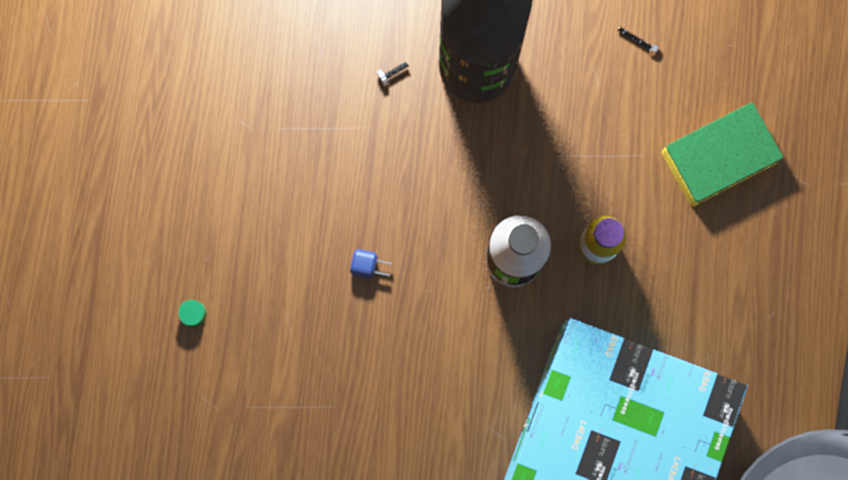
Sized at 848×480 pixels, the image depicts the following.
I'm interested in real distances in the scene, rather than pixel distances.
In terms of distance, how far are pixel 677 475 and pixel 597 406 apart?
0.345 ft

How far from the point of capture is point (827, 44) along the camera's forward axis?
60.15 inches

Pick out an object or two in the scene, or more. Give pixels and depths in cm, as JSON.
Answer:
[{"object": "cylinder", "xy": [192, 313], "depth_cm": 146.1}, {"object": "bottle", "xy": [602, 240], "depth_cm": 140.1}]

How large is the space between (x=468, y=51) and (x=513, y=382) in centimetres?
37.4

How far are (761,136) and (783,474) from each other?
368 millimetres

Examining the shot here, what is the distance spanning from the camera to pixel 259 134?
1.512 m

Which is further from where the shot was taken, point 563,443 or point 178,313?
point 178,313

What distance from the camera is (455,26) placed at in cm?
128.6

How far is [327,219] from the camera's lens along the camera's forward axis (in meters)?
1.498

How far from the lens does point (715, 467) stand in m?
1.360

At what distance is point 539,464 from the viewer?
136.1cm

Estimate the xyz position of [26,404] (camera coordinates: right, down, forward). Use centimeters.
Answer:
(-43.3, 17.9, 146.8)

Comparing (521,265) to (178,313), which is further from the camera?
(178,313)

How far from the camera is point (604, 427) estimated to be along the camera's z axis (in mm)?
1366

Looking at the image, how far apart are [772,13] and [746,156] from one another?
18.1cm

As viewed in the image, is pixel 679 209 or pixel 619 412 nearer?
pixel 619 412

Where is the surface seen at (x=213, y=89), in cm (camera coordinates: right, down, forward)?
(-23.7, -17.0, 152.0)

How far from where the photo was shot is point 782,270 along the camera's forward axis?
4.888ft
